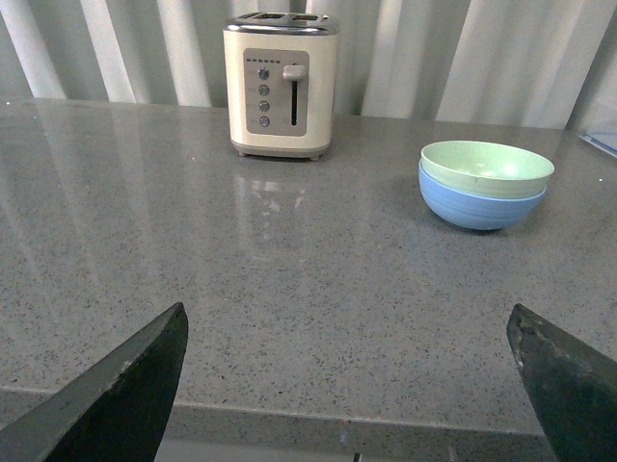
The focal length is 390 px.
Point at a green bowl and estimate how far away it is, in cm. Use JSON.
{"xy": [508, 166], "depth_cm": 44.7}
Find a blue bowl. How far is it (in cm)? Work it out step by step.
Pixel: (466, 211)
Opposite edges: (420, 189), (528, 213)
Apparent size = √((528 - 420)² + (213 - 189)²) = 111 px
True size ≈ 10.9 cm
Depth = focal length × true size / apparent size = 390 × 10.9 / 111 = 38.3 cm
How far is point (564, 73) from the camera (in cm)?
72.6
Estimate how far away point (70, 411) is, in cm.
6.3
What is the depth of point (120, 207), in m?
0.44
